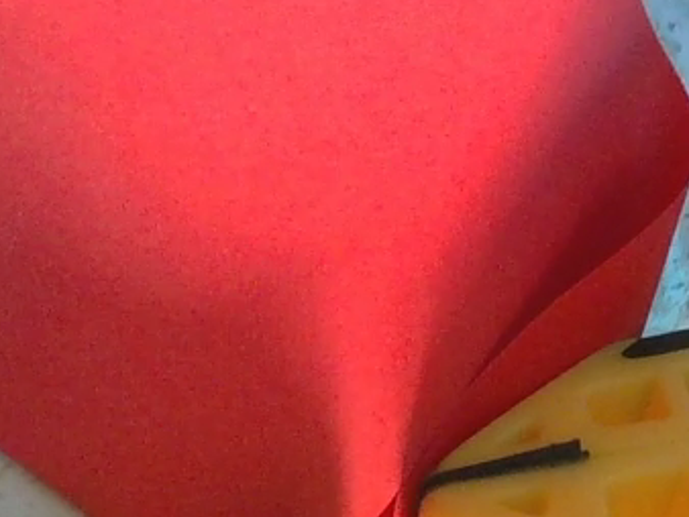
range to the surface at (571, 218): 4 inches
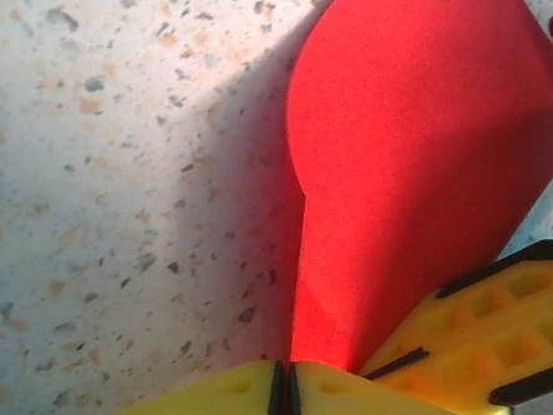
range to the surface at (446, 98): 5 inches
